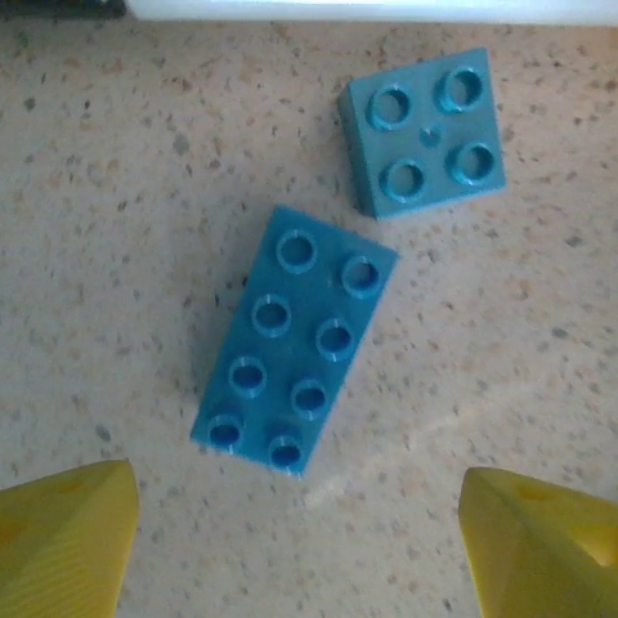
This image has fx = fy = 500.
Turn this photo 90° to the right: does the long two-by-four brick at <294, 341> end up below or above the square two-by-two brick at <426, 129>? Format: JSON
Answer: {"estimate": "above"}
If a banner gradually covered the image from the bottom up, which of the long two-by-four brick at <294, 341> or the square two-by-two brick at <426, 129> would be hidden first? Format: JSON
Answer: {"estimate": "the long two-by-four brick"}
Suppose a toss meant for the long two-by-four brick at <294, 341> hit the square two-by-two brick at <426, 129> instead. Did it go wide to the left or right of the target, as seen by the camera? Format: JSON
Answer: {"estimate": "right"}
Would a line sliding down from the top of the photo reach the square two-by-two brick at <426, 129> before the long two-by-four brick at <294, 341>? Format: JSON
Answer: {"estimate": "yes"}
